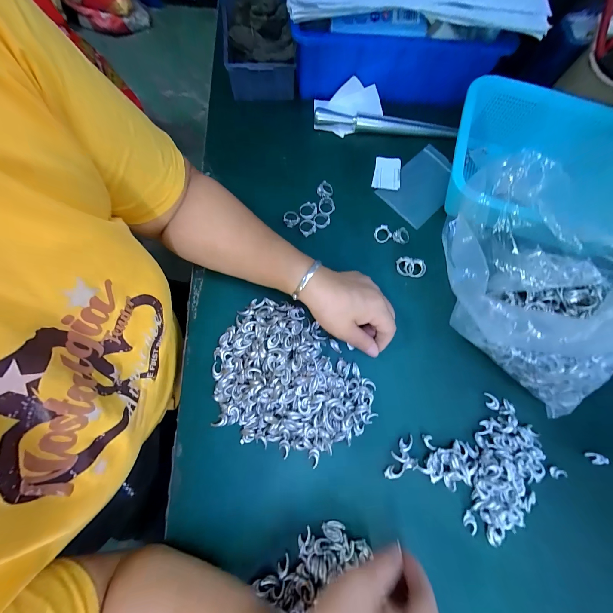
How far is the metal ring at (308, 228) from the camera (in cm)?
35.5
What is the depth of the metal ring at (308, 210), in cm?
35.8
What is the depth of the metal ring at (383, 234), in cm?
35.4
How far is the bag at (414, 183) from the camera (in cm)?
38.0
